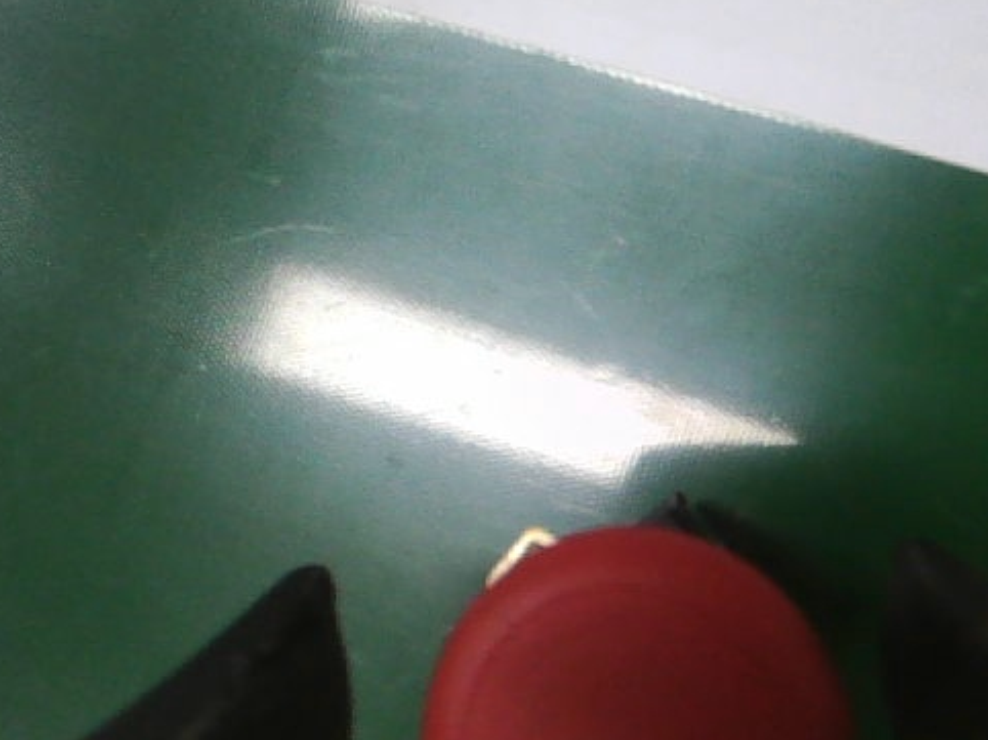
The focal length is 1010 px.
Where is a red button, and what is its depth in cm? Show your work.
Position in the image: (638, 700)
Edge pixels: (427, 699), (845, 699)
Size in the image = 845 - 427 = 418 px
True size: about 3.9 cm
Depth = focal length * true size / size in the image = 1010 * 3.9 / 418 = 9.4 cm
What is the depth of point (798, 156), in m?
0.17
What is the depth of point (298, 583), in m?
0.11
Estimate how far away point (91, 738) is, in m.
0.08
